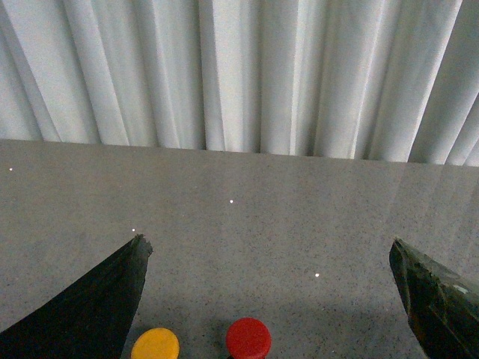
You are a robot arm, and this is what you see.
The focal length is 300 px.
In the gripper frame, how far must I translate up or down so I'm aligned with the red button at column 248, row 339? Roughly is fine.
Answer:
down: 16 cm
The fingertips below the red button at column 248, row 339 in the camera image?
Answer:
no
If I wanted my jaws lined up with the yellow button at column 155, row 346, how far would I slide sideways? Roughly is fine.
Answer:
left: 8 cm
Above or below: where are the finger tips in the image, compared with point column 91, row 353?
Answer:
above
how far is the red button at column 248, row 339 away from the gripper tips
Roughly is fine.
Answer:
18 cm
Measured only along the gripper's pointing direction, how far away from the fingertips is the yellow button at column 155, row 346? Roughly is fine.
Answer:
7 cm
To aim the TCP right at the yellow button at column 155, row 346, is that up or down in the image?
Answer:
down
